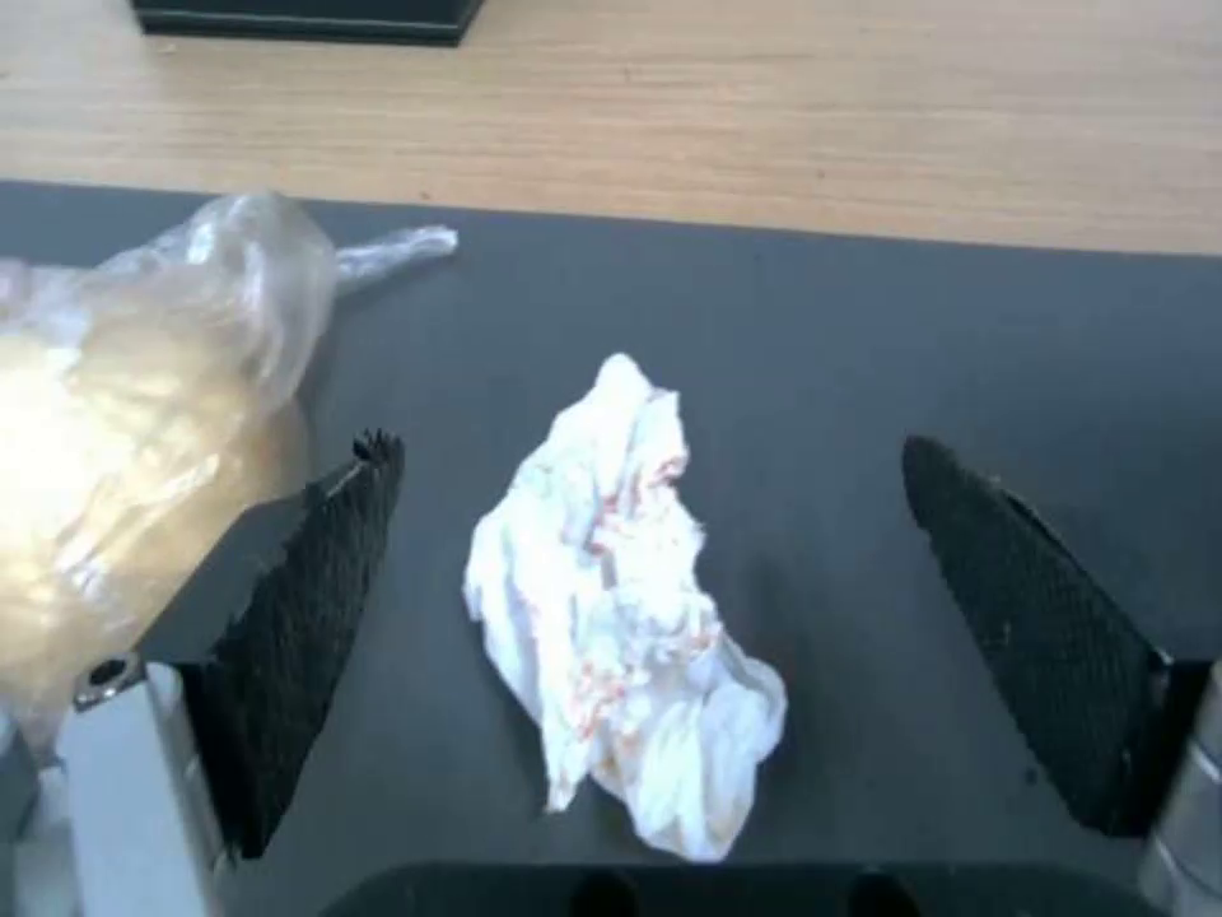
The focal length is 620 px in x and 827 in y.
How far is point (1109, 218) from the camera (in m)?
0.260
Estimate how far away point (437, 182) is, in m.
0.273
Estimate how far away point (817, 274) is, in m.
0.233
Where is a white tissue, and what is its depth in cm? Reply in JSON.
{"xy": [605, 634], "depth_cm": 12.4}
